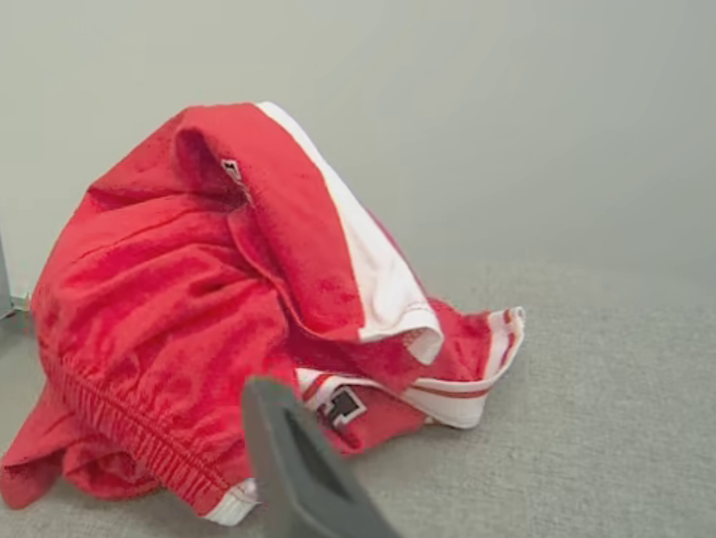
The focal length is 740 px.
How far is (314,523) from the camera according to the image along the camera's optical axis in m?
0.079

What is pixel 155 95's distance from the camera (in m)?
0.847

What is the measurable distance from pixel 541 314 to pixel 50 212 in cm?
71.2

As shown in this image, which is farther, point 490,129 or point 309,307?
point 490,129

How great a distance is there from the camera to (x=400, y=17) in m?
0.770

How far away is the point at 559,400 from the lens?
1.199 feet

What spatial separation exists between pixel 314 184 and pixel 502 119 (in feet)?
1.716

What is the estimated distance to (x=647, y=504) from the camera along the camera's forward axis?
30.6 centimetres

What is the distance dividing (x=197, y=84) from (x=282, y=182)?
0.581 m

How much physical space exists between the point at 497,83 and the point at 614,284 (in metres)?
0.339

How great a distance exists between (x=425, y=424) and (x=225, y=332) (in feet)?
0.364

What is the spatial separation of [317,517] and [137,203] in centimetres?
25.7

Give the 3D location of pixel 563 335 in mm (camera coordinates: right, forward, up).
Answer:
(102, 427, -36)

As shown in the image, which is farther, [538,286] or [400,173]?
[400,173]

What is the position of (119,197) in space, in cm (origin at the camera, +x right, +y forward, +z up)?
(-10.2, 31.8, 3.3)

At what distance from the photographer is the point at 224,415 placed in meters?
0.253

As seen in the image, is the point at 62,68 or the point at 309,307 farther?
the point at 62,68

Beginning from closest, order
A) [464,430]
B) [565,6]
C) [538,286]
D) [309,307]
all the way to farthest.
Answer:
1. [309,307]
2. [464,430]
3. [538,286]
4. [565,6]

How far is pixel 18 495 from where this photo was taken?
0.887 ft

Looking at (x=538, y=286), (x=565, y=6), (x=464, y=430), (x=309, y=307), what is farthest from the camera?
(x=565, y=6)

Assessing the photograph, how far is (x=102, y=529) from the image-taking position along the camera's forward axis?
264 mm

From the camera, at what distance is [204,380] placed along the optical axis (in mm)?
256

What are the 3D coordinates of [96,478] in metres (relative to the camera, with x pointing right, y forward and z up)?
(-0.100, 0.274, -0.083)
